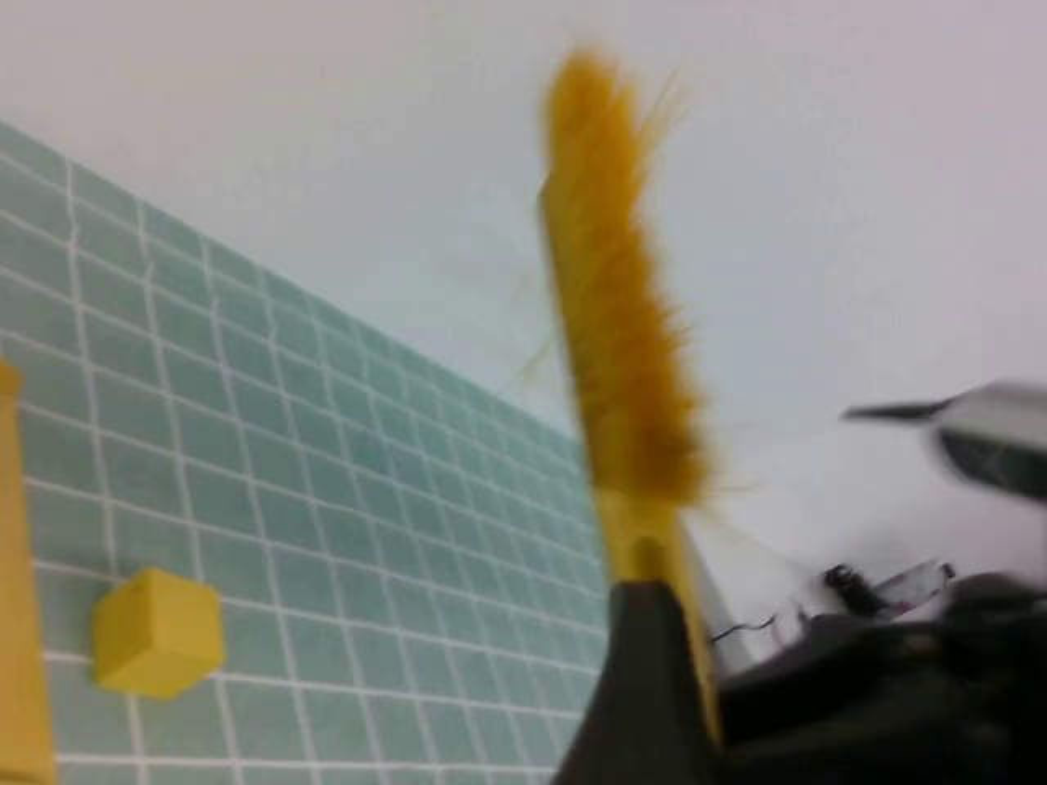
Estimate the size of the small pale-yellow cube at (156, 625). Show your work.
True size ≈ 5.6 cm
Edge pixels: (155, 569), (159, 697)
Size in the image = √((159 − 155)² + (697 − 569)²) = 128 px
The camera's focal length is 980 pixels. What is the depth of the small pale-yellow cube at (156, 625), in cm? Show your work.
Distance = focal length × true size / size in the image = 980 × 5.6 / 128 = 42.9 cm
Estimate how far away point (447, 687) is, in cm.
63.1
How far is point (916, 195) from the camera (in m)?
0.93
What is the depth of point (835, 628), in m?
0.25
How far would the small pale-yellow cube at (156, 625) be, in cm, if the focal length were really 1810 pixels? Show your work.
Distance = focal length × true size / size in the image = 1810 × 5.6 / 128 = 79.2 cm
